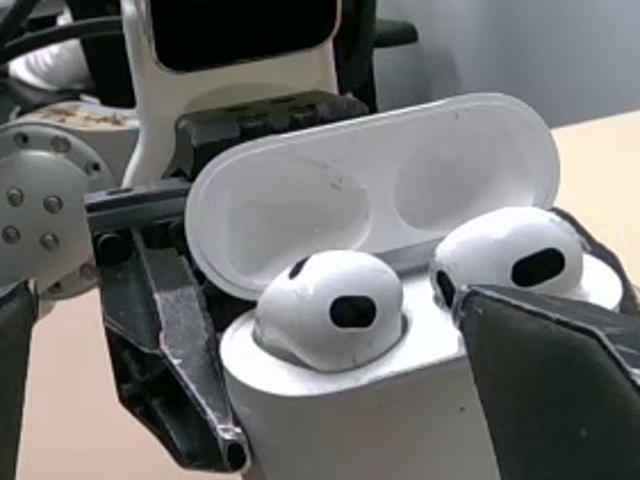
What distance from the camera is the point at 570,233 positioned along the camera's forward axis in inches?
5.05

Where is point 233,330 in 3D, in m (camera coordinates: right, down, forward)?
(-0.012, 0.013, 0.128)

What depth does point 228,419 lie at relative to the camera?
122 mm

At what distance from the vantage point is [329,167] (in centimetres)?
14.4

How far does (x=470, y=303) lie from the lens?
104mm

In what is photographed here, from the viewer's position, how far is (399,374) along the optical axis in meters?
0.115

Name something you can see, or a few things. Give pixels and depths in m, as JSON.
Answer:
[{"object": "case", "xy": [397, 358], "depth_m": 0.117}]

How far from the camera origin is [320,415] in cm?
11.5

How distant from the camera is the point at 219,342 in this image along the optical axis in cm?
13.8

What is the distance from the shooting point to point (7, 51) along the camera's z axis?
0.240 metres

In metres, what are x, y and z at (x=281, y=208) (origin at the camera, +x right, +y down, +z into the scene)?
(-0.006, -0.005, 0.142)
